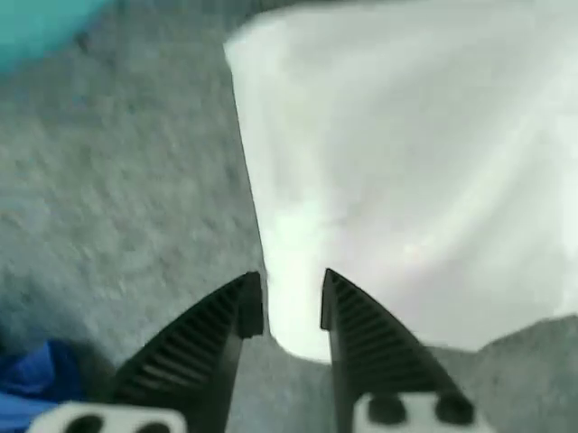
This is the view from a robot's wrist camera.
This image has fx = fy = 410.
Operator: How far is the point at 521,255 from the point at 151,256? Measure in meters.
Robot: about 0.180 m
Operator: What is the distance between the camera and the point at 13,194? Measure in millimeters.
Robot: about 184 mm
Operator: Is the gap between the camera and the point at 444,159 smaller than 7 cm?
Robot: no
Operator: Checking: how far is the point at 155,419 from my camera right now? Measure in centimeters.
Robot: about 7.0 cm
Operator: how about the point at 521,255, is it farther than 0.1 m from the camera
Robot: yes
